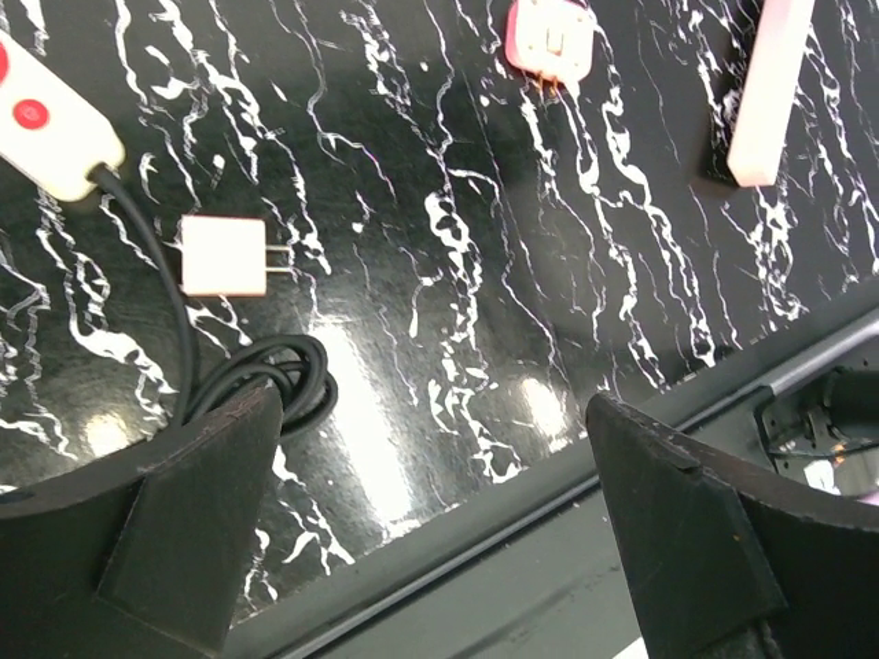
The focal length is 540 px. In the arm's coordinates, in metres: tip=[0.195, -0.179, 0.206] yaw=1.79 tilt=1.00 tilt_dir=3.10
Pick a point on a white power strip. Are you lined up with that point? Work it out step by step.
White power strip: at (56, 137)
Going straight down, the gripper lands at: (323, 389)
Error right in the picture ≈ -0.137 m
Error up in the picture ≈ 0.124 m
Picture right, in the arm's axes = (cos(yaw), sin(yaw)) = (cos(1.79), sin(1.79)) = (-0.217, 0.976)
Picture up, in the arm's axes = (-sin(yaw), cos(yaw)) = (-0.976, -0.217)
Move = error right × picture right + error up × picture up = -0.137 × (-0.217, 0.976) + 0.124 × (-0.976, -0.217) = (-0.091, -0.161) m
Goal = tip + move = (0.195, -0.179) + (-0.091, -0.161) = (0.104, -0.340) m
Distance to move = √((-0.091)² + (-0.161)²) = 0.185 m
Lined up (within 0.02 m)? 0.185 ≥ 0.02, so no
